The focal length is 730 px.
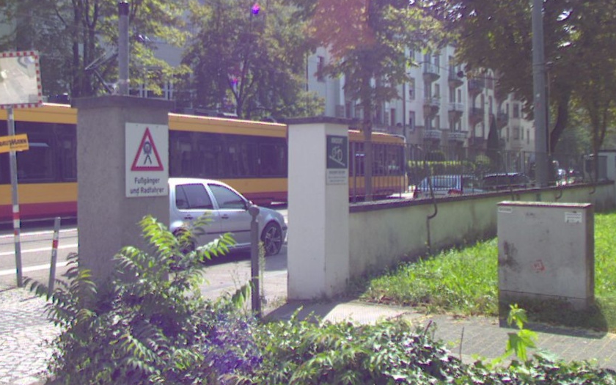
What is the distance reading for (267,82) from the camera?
39259mm

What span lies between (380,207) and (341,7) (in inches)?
406

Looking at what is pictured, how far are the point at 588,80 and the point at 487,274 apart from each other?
71.8ft

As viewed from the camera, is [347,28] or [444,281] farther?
[347,28]

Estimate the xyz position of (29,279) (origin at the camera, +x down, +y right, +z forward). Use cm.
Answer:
(128, -415, 1053)

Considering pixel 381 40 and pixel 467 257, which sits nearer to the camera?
pixel 467 257

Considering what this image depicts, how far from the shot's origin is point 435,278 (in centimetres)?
841

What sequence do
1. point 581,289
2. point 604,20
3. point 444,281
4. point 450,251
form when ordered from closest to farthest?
point 581,289
point 444,281
point 450,251
point 604,20

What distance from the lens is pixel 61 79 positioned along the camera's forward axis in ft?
65.0

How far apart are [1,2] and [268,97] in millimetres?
17527

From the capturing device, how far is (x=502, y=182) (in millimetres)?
13859

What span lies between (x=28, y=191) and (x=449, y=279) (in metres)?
13.3

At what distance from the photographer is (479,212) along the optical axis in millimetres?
12163

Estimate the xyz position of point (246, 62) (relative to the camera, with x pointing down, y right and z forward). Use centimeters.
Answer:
(-757, -378, 4355)

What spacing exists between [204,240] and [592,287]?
406 cm

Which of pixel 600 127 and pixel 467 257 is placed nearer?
pixel 467 257

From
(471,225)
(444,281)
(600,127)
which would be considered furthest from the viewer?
(600,127)

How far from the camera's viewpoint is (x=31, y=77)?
878 centimetres

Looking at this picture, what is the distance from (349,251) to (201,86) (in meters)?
33.4

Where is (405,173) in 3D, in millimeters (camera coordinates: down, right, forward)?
(-257, 1274, 10132)

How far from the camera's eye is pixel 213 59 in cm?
3862

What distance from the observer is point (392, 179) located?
31.5 feet

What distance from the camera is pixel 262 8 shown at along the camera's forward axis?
43014 mm
